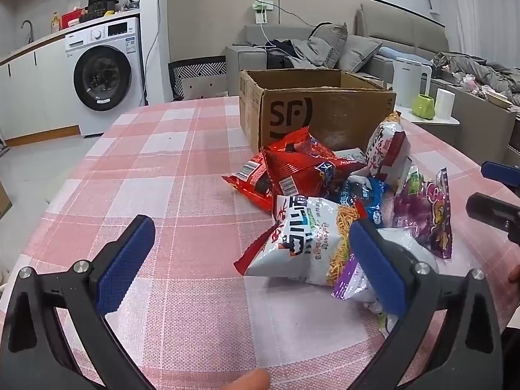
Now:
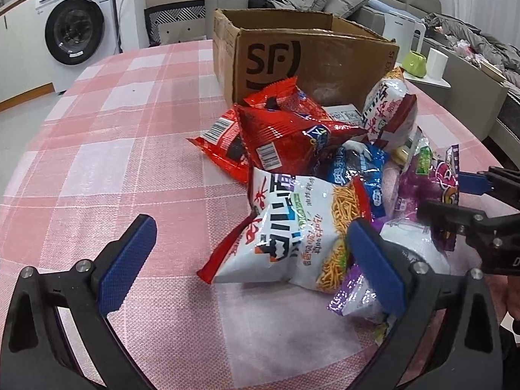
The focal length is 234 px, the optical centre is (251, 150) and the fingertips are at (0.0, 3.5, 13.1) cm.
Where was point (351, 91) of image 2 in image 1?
[356, 137]
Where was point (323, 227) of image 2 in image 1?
[329, 230]
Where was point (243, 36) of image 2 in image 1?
[266, 95]
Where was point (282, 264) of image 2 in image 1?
[299, 261]
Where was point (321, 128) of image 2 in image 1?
[328, 163]
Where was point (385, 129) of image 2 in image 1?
[383, 164]
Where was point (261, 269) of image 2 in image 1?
[283, 263]
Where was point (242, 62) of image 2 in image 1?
[266, 116]
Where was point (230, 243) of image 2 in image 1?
[259, 245]
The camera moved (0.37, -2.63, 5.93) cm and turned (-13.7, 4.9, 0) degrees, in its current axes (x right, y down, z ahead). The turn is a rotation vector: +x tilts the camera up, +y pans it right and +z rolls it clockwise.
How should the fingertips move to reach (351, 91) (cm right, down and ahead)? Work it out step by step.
In image 1: (356, 137)
Lens distortion: noticeable, but triangulation still works here
Without the rotation = (356, 137) rotated by (13.7, -4.9, 0) degrees = (337, 80)
Parallax in x = 337 - 351 = -14 px
Pixels from centre = 337 - 251 = 86 px
Depth = (focal length × move right - pixels from centre × move ahead) / parallax = (234 × 0.37 - 86 × 5.93) / (-14) = (86.58 - 509.98) / (-14) = -423.4 / (-14) = 30.2 cm
Right of the camera ≈ 14.1 cm
Down from the camera ≈ -8.4 cm
From the fingertips = (right, down, depth) - fingertips = (14.1, -8.4, 30.2) - (0.0, 3.5, 13.1) = (14.1, -11.9, 17.1) cm
Would closing now pinch that exact spot? no
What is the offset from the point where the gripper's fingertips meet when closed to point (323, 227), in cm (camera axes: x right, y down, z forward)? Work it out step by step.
In image 1: (329, 230)
Lens distortion: small
Without the rotation = (329, 230) rotated by (13.7, -4.9, 0) degrees = (304, 170)
Parallax in y = 170 - 227 = -57 px
Pixels from centre = 170 - 150 = 20 px
Depth = (focal length × move down - pixels from centre × move ahead) / parallax = (234 × (-2.63) - 20 × 5.93) / (-57) = (-615.42 - 118.6) / (-57) = -734.02 / (-57) = 12.9 cm
Right of the camera ≈ 4.3 cm
Down from the camera ≈ 4.5 cm
From the fingertips = (right, down, depth) - fingertips = (4.3, 4.5, 12.9) - (0.0, 3.5, 13.1) = (4.3, 1.0, -0.2) cm
Would closing now pinch that exact spot? maybe
